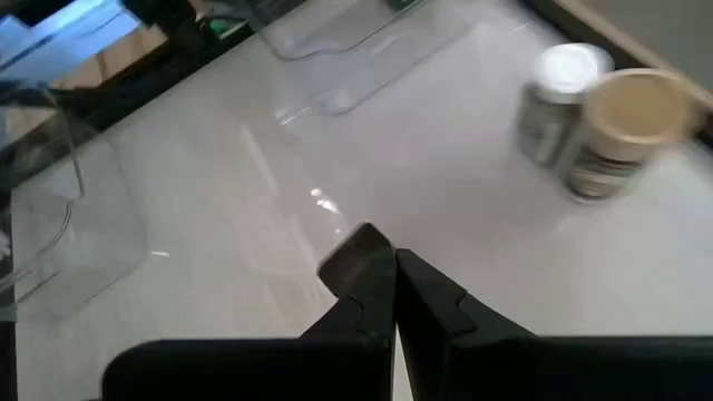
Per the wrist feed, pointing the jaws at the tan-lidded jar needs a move up.
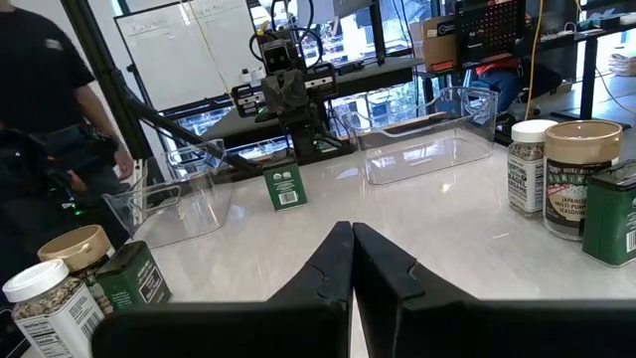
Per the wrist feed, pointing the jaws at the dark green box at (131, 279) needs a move down.
